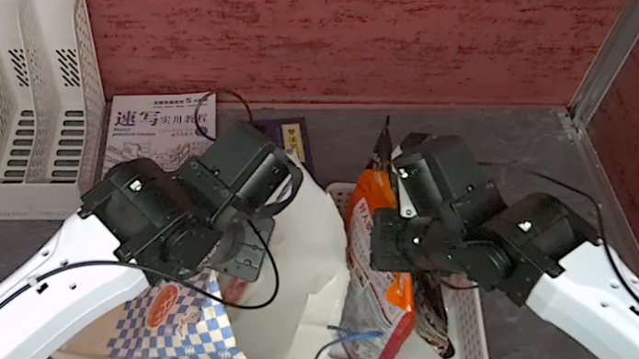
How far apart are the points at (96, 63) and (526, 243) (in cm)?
82.2
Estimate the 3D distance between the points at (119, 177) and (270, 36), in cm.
71.5
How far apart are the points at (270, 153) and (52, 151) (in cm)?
71.9
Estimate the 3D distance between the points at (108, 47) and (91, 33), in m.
0.063
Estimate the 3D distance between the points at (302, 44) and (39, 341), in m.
0.832
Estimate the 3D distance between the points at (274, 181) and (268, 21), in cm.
63.7
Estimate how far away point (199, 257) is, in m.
0.497
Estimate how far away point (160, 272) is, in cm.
48.4
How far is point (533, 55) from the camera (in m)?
1.184
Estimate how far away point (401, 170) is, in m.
0.604
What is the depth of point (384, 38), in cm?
115.3
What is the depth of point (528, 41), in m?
1.160
